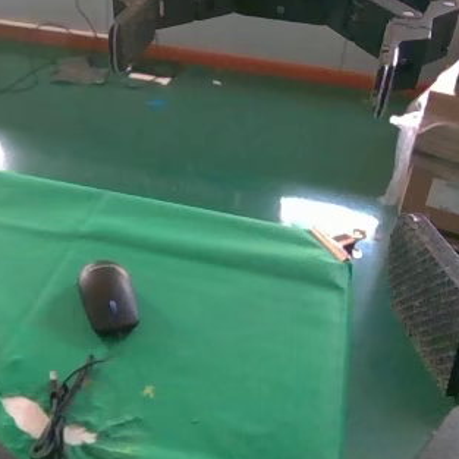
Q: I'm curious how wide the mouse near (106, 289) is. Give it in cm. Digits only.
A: 5.6
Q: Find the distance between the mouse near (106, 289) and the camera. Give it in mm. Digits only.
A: 697
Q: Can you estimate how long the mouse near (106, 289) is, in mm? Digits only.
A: 84
